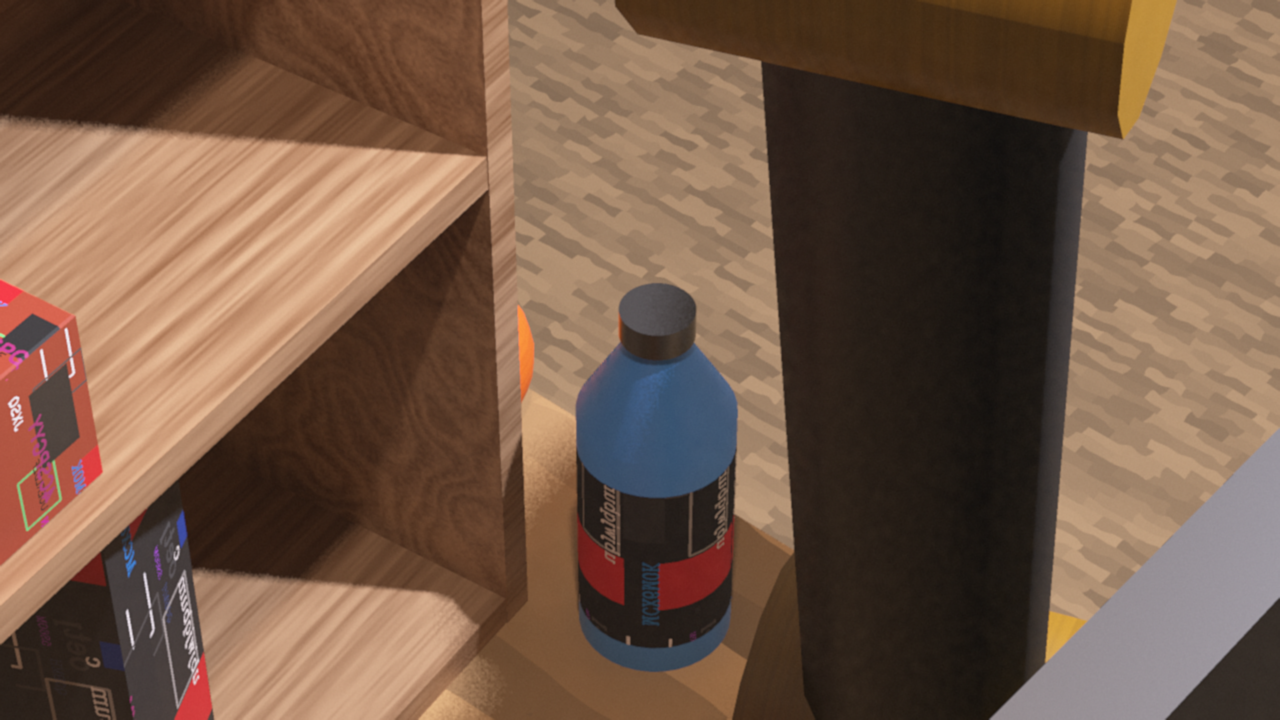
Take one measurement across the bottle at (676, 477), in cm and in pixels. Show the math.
True size ≈ 6.3 cm
Endpoints: (576, 477), (735, 477)
Apparent size = 735 − 576 = 159 px
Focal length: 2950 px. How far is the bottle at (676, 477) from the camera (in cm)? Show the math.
Depth = focal length × true size ÷ apparent size = 2950 × 6.3 ÷ 159 = 116.9 cm
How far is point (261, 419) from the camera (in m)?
1.261
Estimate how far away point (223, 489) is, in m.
1.282
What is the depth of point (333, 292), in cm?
101.8
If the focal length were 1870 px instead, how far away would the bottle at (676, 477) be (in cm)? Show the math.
Depth = focal length × true size ÷ apparent size = 1870 × 6.3 ÷ 159 = 74.1 cm
